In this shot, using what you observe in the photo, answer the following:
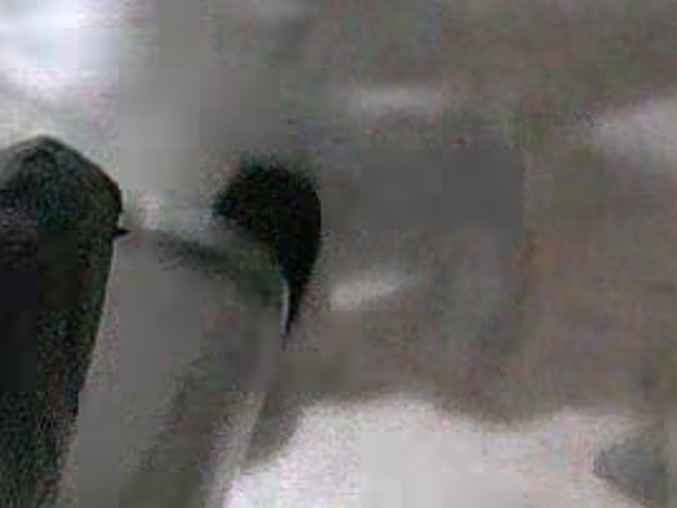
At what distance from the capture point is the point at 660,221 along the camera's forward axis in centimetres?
59.8

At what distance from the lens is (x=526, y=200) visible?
60.0 centimetres

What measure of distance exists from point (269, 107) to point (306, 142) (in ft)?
0.101

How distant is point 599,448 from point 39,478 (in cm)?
57.8

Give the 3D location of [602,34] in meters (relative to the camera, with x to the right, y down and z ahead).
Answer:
(0.154, -0.128, 0.586)

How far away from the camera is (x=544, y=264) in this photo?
60.6 cm

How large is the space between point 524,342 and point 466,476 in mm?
90

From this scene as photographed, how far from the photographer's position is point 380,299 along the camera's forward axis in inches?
24.20

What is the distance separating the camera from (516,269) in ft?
1.993

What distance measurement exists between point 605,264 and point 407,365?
0.431ft

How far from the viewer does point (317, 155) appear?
1.992 ft

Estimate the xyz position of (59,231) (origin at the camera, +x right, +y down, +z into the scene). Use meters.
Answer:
(-0.023, -0.002, 0.087)

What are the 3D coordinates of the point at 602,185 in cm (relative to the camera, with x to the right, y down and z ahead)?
(15.5, -4.0, 59.7)

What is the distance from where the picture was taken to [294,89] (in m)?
0.603

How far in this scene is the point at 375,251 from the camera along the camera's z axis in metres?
0.611

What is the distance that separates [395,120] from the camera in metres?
0.597

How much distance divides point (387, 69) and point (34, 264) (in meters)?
0.527

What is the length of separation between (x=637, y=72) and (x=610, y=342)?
0.161 m
